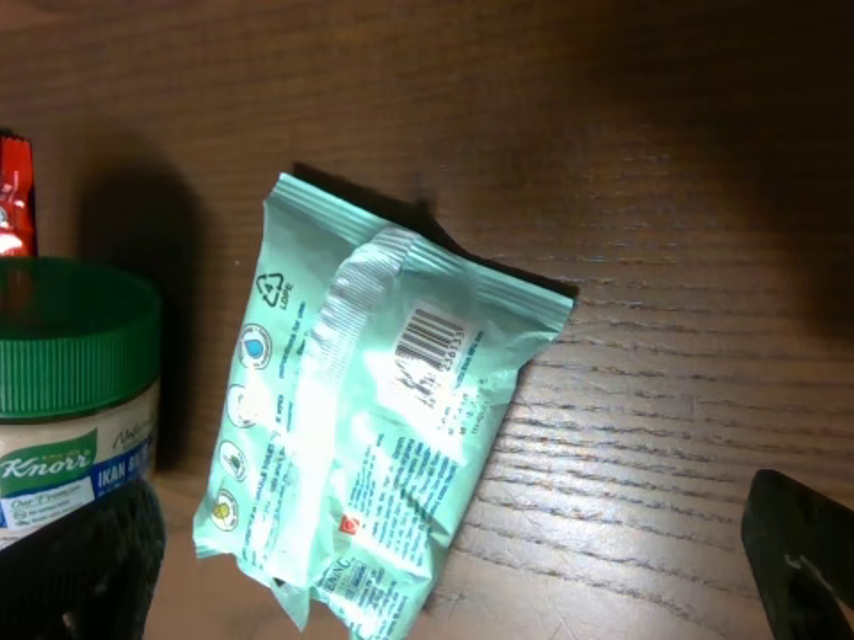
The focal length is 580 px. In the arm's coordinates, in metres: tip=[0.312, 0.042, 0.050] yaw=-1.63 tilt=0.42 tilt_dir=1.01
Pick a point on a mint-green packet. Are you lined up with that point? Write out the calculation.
Mint-green packet: at (390, 336)
Spot straight below the gripper: (532, 398)
Error right in the picture ≈ -0.031 m
Error up in the picture ≈ 0.018 m
Picture right, in the arm's axes = (cos(yaw), sin(yaw)) = (cos(-1.63), sin(-1.63)) = (-0.059, -0.998)
Picture up, in the arm's axes = (-sin(yaw), cos(yaw)) = (0.998, -0.059)
Move = error right × picture right + error up × picture up = -0.031 × (-0.059, -0.998) + 0.018 × (0.998, -0.059) = (0.020, 0.030) m
New position = tip + move = (0.312, 0.042) + (0.020, 0.030) = (0.332, 0.072) m
Length of the move = √(0.020² + 0.030²) = 0.036 m
Lined up (within 0.02 m)? 0.036 ≥ 0.02, so no
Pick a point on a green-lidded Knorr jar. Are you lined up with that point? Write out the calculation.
Green-lidded Knorr jar: at (24, 335)
Spot straight below the gripper: (532, 398)
Error right in the picture ≈ -0.120 m
Error up in the picture ≈ 0.017 m
Picture right, in the arm's axes = (cos(yaw), sin(yaw)) = (cos(-1.63), sin(-1.63)) = (-0.059, -0.998)
Picture up, in the arm's axes = (-sin(yaw), cos(yaw)) = (0.998, -0.059)
Move = error right × picture right + error up × picture up = -0.120 × (-0.059, -0.998) + 0.017 × (0.998, -0.059) = (0.024, 0.119) m
New position = tip + move = (0.312, 0.042) + (0.024, 0.119) = (0.336, 0.161) m
Length of the move = √(0.024² + 0.119²) = 0.121 m
Lined up (within 0.02 m)? 0.121 ≥ 0.02, so no
